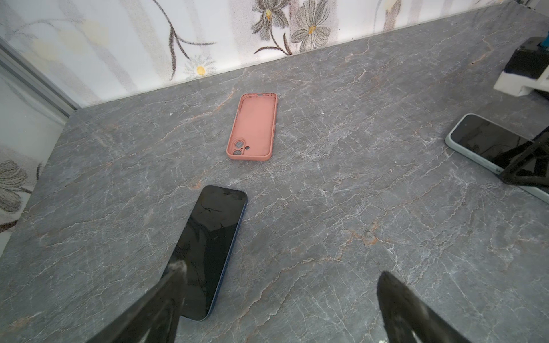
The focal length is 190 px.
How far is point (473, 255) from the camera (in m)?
0.216
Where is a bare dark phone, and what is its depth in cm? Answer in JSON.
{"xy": [211, 252], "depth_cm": 24.0}
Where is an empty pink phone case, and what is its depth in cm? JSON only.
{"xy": [252, 128], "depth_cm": 34.5}
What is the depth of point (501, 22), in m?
0.447
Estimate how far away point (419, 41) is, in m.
0.439
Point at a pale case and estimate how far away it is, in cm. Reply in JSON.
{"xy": [490, 148], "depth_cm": 27.6}
